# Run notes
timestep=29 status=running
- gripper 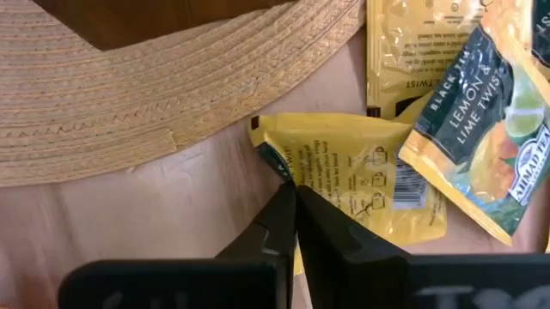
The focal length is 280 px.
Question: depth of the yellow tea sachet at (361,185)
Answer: 4.1 in

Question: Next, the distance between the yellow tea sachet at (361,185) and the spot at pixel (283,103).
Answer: 1.7 in

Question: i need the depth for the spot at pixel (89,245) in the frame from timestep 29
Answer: 4.0 in

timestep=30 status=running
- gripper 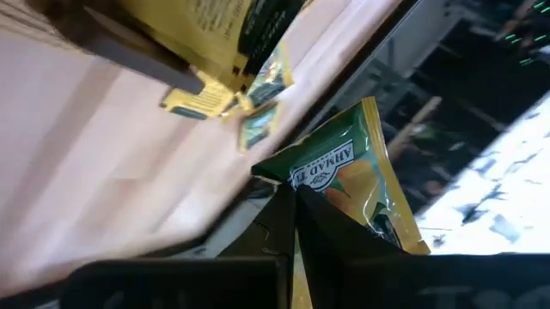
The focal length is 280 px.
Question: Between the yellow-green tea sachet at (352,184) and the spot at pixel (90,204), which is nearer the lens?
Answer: the yellow-green tea sachet at (352,184)

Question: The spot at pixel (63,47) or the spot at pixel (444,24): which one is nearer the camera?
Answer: the spot at pixel (63,47)

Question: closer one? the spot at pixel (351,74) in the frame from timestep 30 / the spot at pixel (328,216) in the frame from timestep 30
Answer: the spot at pixel (328,216) in the frame from timestep 30

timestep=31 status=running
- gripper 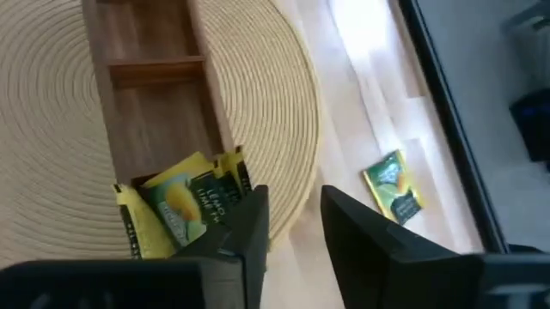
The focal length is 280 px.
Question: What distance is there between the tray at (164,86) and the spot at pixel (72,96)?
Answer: 2.6 in

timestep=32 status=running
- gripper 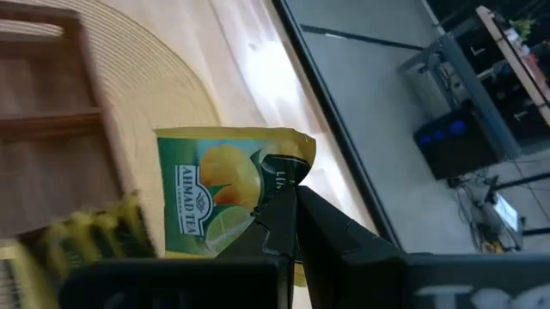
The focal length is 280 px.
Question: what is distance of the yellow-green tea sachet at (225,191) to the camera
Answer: 4.5 in

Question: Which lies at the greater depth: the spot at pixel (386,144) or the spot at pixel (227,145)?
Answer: the spot at pixel (386,144)

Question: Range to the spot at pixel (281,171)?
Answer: 4.4 in

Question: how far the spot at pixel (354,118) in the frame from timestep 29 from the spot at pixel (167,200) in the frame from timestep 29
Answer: 2.9 in

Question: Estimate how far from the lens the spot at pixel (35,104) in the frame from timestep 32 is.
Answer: 9.1 in

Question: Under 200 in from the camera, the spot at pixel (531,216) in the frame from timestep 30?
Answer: yes

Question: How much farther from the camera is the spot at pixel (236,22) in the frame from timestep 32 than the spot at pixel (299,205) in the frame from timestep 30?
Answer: 13.3 in

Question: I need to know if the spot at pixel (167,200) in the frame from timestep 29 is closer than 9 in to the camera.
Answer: yes

